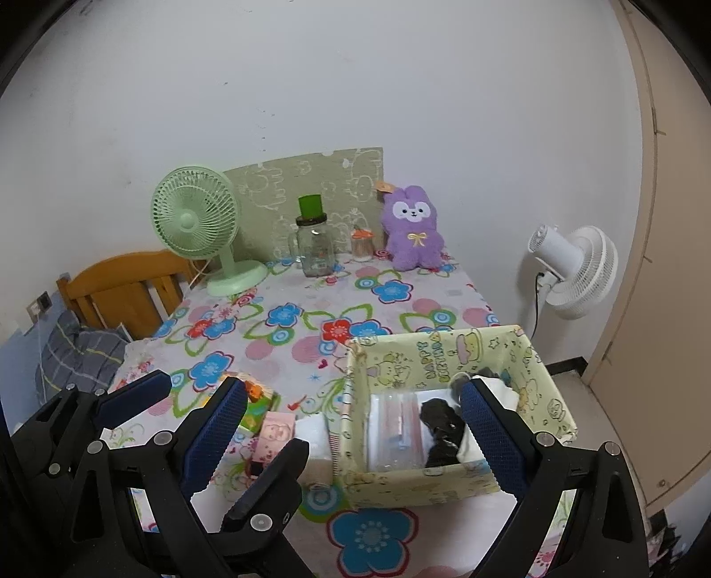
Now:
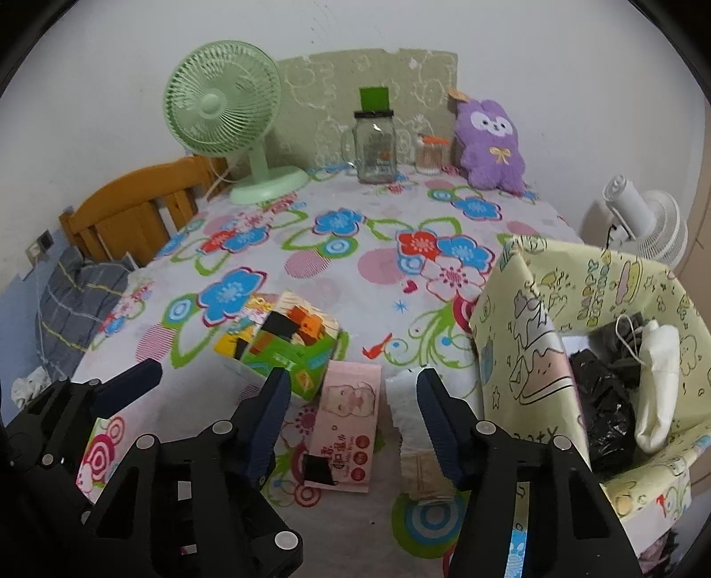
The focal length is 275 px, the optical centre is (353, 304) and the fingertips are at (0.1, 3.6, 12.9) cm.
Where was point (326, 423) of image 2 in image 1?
[263, 445]
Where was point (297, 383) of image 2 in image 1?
[246, 422]
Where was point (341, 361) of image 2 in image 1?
[274, 411]
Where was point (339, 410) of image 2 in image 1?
[270, 437]
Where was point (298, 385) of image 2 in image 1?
[247, 423]
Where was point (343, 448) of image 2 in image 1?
[270, 457]
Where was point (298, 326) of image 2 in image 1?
[248, 391]
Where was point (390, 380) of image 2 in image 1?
[297, 421]
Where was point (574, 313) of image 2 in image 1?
[422, 375]
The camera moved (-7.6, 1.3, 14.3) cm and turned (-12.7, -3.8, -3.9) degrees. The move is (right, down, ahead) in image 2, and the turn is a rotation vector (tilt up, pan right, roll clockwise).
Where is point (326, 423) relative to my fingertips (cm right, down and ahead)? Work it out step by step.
Same point in image 1: (263, 445)
Lens distortion: too large to triangulate
Depth: about 16.4 cm
Right of the camera: about -1.7 cm
Down from the camera: about 7.6 cm
Offset = (right, down, depth) - fingertips = (-1.7, 7.6, 16.4) - (0.1, 3.6, 12.9) = (-1.8, 4.0, 3.5) cm
Between the fingers? no
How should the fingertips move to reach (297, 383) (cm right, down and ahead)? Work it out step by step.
Same point in image 1: (246, 422)
Lens distortion: too large to triangulate
Depth: about 17.1 cm
Right of the camera: about -3.6 cm
Down from the camera: about 5.1 cm
Offset = (right, down, depth) - fingertips = (-3.6, 5.1, 17.1) - (0.1, 3.6, 12.9) = (-3.7, 1.5, 4.2) cm
Between the fingers? no
